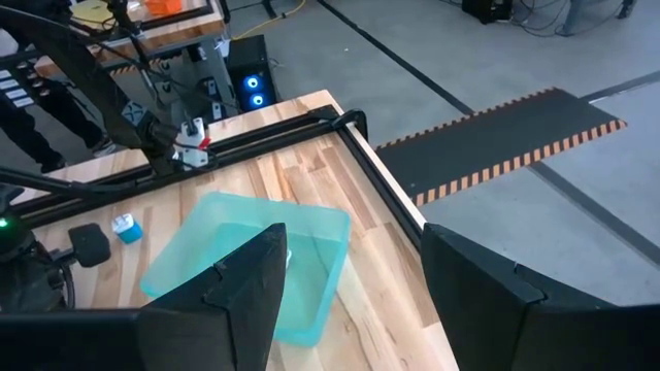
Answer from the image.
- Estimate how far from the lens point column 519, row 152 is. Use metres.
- Somewhere near 1.873 metres.
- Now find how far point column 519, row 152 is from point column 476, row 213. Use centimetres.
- It's about 54.2 centimetres.
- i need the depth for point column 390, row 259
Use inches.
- 19.6 inches or so.
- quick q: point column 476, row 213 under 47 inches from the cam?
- No
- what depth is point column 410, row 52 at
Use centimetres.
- About 302.8 centimetres from the camera.
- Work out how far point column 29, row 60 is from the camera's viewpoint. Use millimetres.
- Point column 29, row 60 sits about 1436 millimetres away.
